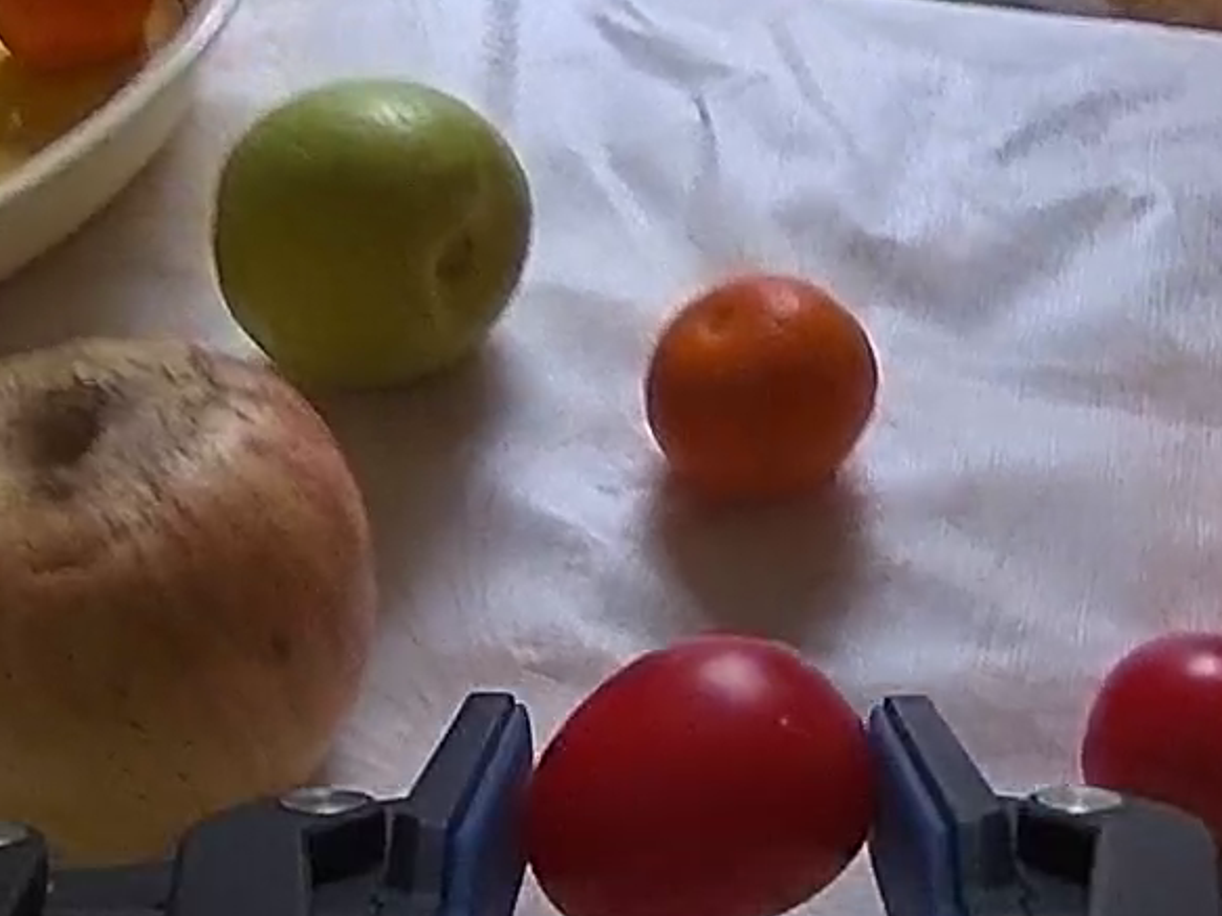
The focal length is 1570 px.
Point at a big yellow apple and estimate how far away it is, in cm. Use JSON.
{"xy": [103, 581], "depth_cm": 16.8}
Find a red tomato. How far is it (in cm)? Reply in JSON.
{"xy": [699, 793], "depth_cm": 12.6}
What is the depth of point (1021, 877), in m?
0.101
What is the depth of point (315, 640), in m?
0.186
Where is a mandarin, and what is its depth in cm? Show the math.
Pixel: (761, 386)
Edges: (644, 390), (879, 390)
Apparent size = 879 - 644 = 235 px
True size: about 3.6 cm
Distance = focal length * true size / apparent size = 1570 * 3.6 / 235 = 24.1 cm
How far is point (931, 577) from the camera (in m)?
0.241
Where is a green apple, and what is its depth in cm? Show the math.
Pixel: (369, 231)
Edges: (212, 250), (531, 218)
Apparent size = sqrt((531 - 212)^2 + (250 - 218)^2) = 321 px
True size: about 5.4 cm
Distance = focal length * true size / apparent size = 1570 * 5.4 / 321 = 26.4 cm
